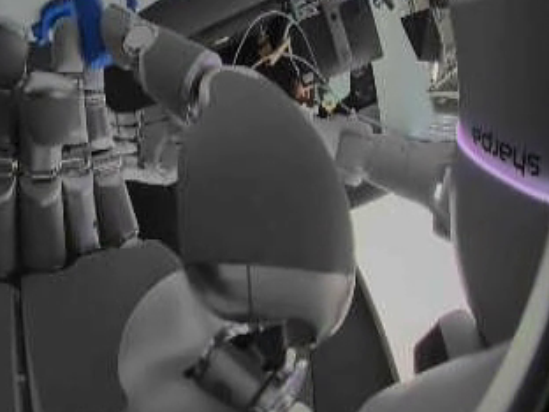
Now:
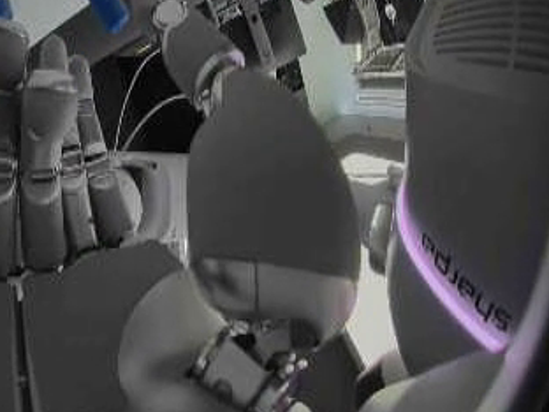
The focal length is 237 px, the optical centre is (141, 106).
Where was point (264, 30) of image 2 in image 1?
[343, 29]
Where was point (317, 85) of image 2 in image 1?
[390, 94]
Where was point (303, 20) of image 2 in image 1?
[380, 25]
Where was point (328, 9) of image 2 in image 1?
[405, 20]
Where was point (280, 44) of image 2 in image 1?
[358, 45]
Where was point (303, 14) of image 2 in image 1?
[380, 20]
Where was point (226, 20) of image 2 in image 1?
[303, 18]
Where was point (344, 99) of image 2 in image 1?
[416, 119]
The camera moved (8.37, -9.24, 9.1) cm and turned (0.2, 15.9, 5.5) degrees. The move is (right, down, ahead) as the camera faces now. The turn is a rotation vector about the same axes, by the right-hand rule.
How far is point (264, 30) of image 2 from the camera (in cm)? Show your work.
Match in image 1: (343, 29)
Lens distortion: too large to triangulate
Depth ≈ 115.6 cm
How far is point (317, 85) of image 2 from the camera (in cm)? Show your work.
Match in image 1: (390, 94)
Lens distortion: too large to triangulate
Depth ≈ 282.6 cm
